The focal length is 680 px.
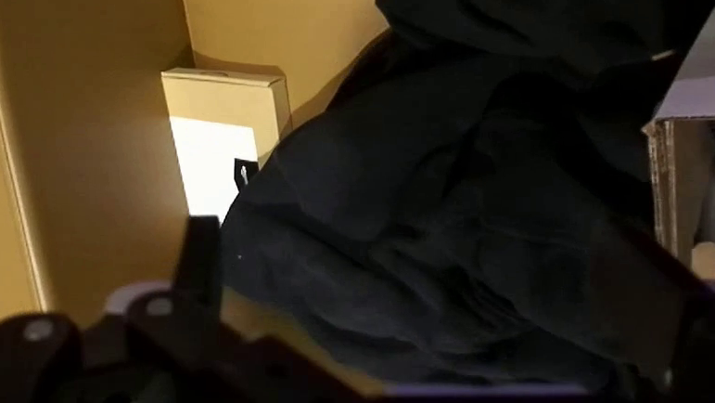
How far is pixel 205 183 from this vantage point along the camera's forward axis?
0.778m

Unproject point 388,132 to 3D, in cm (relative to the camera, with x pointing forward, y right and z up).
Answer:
(55.2, 2.4, 5.6)

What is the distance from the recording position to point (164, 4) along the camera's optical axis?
726 millimetres

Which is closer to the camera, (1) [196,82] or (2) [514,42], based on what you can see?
(2) [514,42]

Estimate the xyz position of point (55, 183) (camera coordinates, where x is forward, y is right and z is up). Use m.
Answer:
(0.616, -0.286, 0.017)

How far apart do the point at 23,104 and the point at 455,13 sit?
37.6cm

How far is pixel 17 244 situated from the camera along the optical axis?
605 mm

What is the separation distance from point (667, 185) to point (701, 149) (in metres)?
0.075

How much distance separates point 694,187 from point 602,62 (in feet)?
0.385

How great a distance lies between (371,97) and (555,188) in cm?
17.0

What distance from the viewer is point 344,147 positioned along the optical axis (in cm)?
58.1

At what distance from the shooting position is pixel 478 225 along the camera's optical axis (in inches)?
18.76

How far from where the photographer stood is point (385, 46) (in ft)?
1.942

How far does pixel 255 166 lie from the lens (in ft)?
2.362

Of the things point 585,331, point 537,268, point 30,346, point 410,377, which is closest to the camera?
point 30,346

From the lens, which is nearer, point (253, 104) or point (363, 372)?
point (363, 372)

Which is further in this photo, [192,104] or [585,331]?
[192,104]

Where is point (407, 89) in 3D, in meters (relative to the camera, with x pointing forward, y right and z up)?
(0.534, 0.038, 0.087)

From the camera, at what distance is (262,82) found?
66.9cm

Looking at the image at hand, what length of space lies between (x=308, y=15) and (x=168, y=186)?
264 mm

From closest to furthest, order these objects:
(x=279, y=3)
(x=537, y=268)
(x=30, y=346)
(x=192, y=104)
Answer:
(x=30, y=346), (x=537, y=268), (x=279, y=3), (x=192, y=104)

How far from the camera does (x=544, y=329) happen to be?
0.516 metres

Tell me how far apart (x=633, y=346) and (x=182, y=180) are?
0.702m
